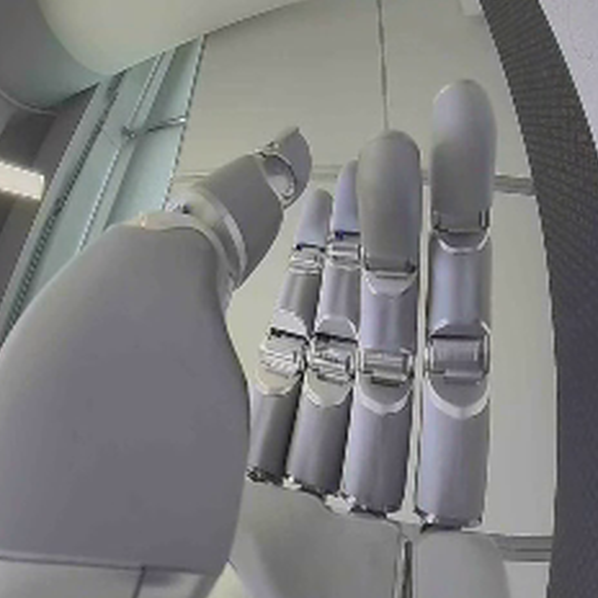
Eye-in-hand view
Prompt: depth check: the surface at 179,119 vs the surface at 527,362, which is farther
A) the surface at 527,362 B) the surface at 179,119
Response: B)

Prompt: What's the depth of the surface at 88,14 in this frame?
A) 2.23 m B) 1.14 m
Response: B)

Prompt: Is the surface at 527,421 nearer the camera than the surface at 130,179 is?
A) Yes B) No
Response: A)

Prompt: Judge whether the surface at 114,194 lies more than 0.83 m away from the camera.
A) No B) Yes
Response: B)

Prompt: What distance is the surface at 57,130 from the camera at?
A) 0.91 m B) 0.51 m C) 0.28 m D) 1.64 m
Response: D)

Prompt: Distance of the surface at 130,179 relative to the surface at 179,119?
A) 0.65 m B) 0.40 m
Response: B)

